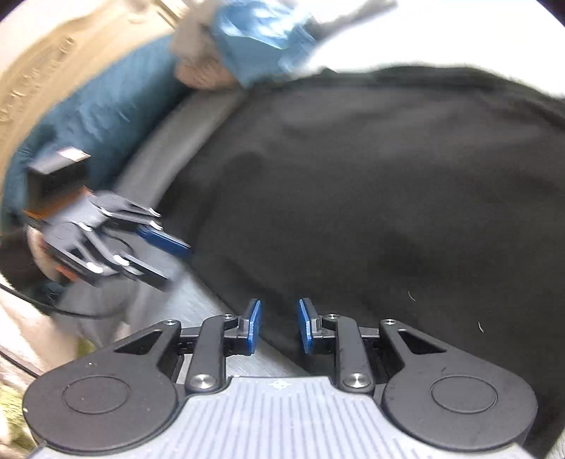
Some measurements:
For this image, determine the depth of the point at (263, 144).
11 inches.
Need depth of the point at (143, 125) from the camera.
25 inches.
How far is the point at (466, 273) from me, looking through this camera?
5 inches.
The point at (466, 268) closer than the point at (98, 239)? Answer yes or no.
Yes.
